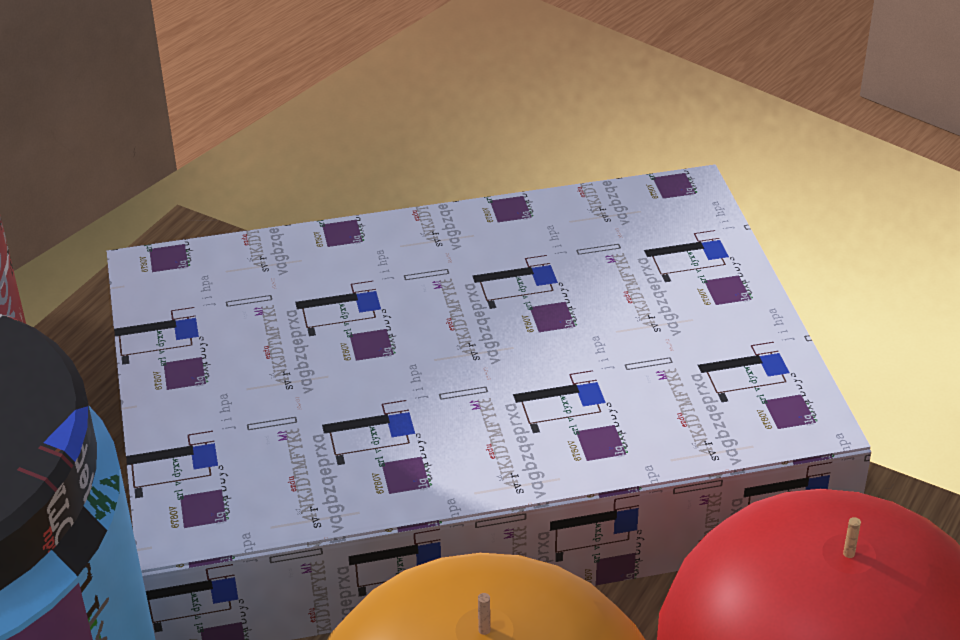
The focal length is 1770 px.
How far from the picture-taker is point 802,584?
0.380 meters

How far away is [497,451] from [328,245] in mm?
102

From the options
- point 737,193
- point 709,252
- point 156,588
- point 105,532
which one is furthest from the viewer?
point 737,193

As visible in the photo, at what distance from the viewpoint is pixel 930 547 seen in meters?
0.391

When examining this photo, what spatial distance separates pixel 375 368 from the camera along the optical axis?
1.610 feet

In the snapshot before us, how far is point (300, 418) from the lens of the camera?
0.476 metres

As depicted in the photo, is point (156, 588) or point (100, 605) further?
point (156, 588)

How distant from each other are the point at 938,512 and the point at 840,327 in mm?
81

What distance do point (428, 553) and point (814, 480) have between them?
0.342 ft

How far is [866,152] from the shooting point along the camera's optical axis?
62.7 centimetres

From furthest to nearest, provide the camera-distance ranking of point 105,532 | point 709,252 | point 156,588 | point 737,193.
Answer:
point 737,193 → point 709,252 → point 156,588 → point 105,532

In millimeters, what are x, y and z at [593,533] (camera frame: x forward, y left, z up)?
(462, -30, -56)

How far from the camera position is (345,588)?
455 mm

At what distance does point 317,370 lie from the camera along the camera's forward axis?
1.609ft

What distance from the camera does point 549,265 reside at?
1.720 feet

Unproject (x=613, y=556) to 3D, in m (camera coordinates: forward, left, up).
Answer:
(0.470, -0.035, -0.063)

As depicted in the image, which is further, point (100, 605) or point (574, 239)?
point (574, 239)

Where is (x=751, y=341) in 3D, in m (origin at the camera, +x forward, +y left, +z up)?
(0.497, -0.076, -0.006)

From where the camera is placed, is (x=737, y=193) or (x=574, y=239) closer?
(x=574, y=239)

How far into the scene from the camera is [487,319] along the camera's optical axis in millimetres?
506

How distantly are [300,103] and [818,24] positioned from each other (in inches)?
73.97

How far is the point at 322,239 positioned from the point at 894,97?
71.98 inches

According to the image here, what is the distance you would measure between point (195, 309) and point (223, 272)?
18 millimetres
